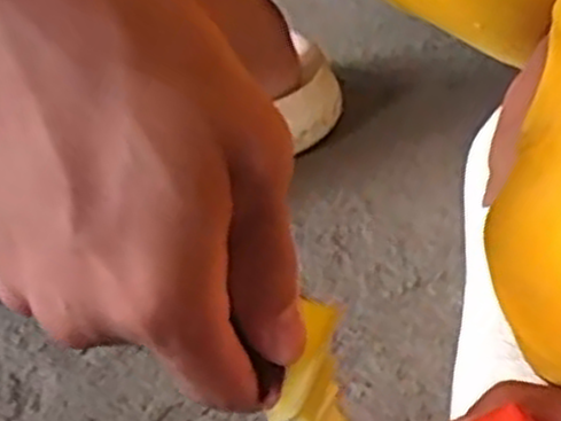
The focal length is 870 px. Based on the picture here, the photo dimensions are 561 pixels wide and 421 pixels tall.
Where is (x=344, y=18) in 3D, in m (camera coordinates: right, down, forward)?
(0.044, -0.128, 0.609)

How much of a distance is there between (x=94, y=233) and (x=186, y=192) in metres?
0.022

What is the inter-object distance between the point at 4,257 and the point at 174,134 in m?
0.055

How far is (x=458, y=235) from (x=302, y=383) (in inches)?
9.43

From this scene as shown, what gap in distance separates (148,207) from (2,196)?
3.7cm

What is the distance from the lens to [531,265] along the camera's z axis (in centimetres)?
24.5

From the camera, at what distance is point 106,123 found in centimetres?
19.1

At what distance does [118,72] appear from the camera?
0.194 meters

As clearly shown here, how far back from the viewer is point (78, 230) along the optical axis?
0.193m

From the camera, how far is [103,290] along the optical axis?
0.641 ft

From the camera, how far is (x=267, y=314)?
226mm

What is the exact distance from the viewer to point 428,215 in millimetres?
465

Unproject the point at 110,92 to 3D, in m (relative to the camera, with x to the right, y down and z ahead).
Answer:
(-0.036, -0.025, 0.193)

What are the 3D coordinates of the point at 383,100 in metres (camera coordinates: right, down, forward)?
(0.063, -0.065, 0.535)

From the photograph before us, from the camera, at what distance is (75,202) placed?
0.632 feet

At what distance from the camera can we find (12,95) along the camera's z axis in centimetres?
19.4
